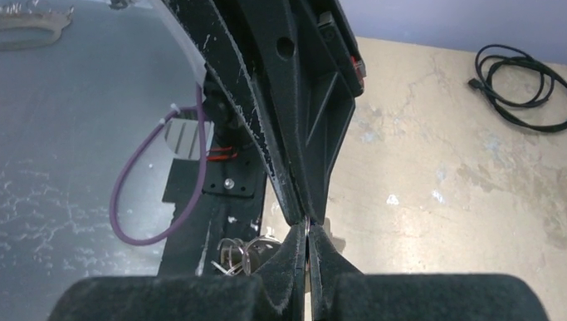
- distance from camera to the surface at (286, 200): 7 inches.
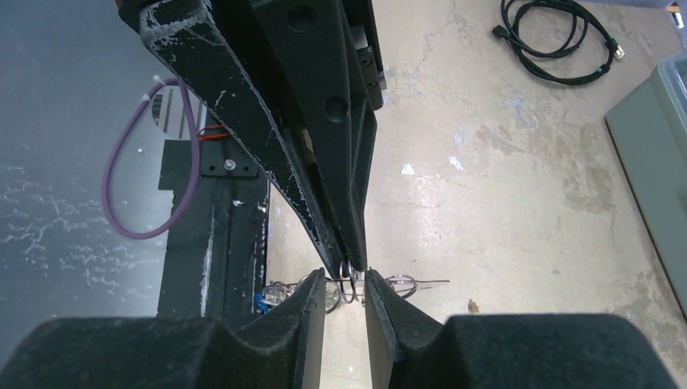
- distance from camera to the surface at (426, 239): 18 inches.
